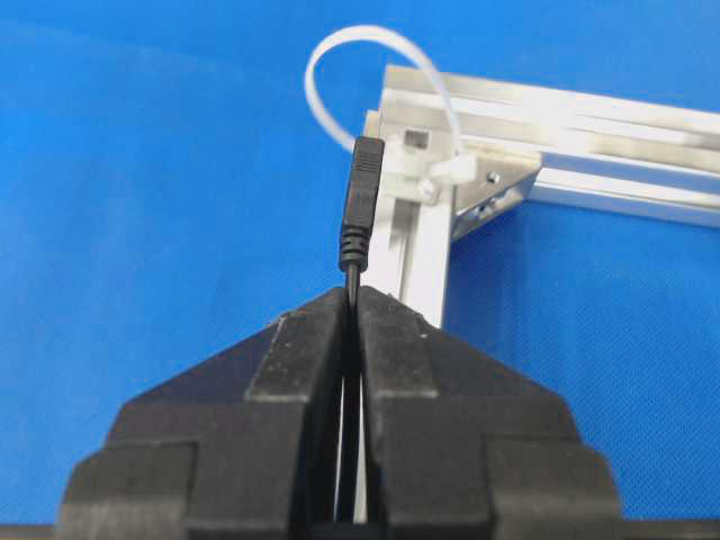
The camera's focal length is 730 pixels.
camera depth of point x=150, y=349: 22.4 centimeters.
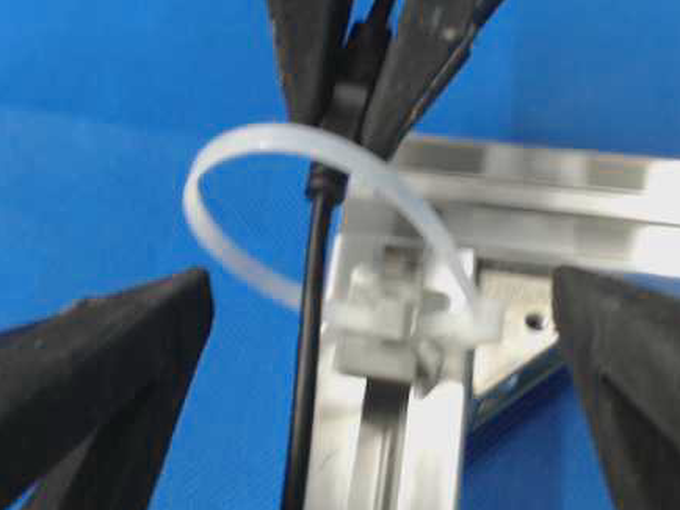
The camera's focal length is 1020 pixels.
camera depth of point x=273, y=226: 22.6 centimeters.
